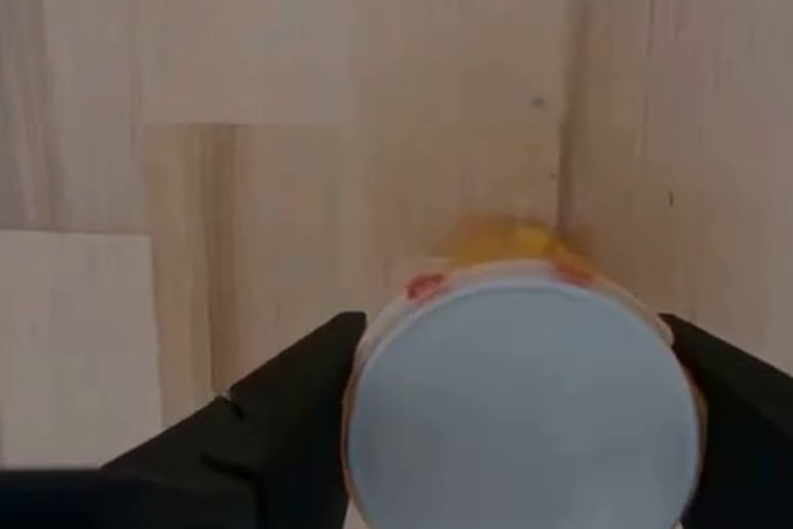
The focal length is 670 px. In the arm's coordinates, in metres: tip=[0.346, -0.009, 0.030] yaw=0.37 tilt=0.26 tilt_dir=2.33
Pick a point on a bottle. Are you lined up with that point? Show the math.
Bottle: pixel (522, 420)
Where the gripper would land: (511, 353)
Gap right in the image ≈ 0.002 m
Gap up in the image ≈ -0.001 m
Image right, in the arm's axes = (cos(yaw), sin(yaw)) = (cos(0.37), sin(0.37)) = (0.932, 0.362)
Image up, in the arm's axes = (-sin(yaw), cos(yaw)) = (-0.362, 0.932)
Move = gap right × image right + gap up × image up = 0.002 × (0.932, 0.362) + (-0.001) × (-0.362, 0.932) = (0.002, 0.000) m
Goal = tip + move = (0.346, -0.009) + (0.002, 0.000) = (0.348, -0.009) m
Distance to move = √(0.002² + 0.000²) = 0.002 m
Lined up (within 0.02 m)? 0.002 < 0.02, so yes
